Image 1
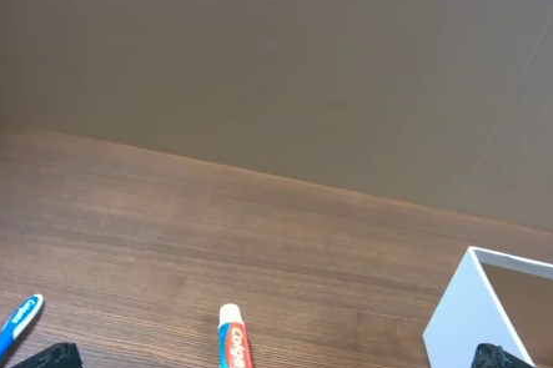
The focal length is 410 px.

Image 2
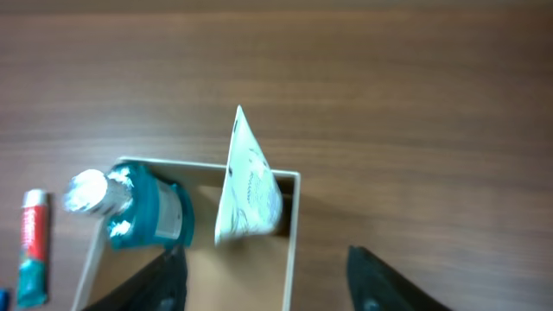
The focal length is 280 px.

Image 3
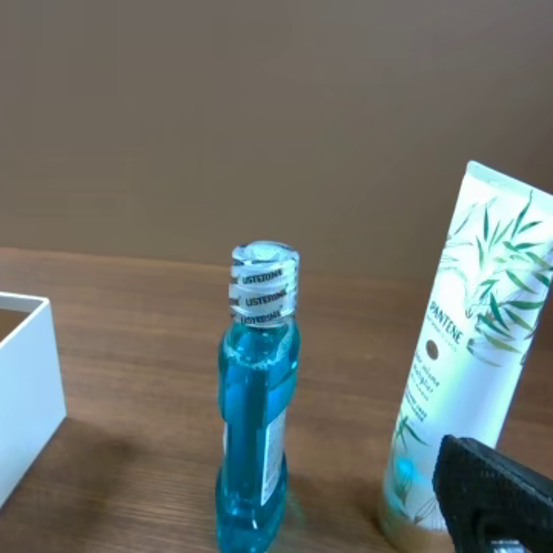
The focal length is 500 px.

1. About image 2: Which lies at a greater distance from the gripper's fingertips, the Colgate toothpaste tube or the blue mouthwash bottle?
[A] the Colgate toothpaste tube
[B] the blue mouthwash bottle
A
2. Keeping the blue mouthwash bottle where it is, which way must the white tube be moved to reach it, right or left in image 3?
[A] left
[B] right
A
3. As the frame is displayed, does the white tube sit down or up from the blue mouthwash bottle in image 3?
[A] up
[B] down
A
